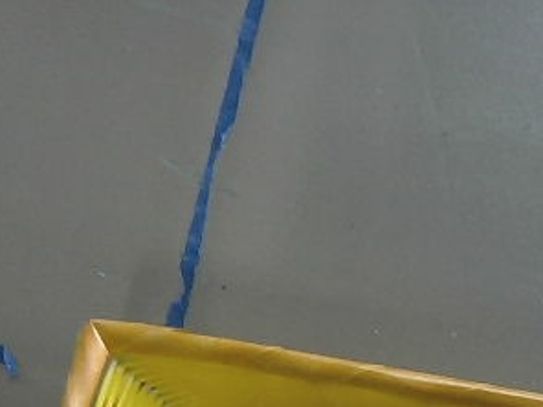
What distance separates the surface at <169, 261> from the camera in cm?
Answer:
45.3
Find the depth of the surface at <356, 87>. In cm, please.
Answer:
45.3
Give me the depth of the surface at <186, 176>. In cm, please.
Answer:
46.3
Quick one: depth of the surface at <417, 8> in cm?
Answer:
45.6
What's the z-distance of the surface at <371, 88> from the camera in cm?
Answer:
45.0
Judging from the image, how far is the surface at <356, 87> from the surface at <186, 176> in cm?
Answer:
10.2
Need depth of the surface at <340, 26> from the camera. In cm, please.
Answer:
46.4
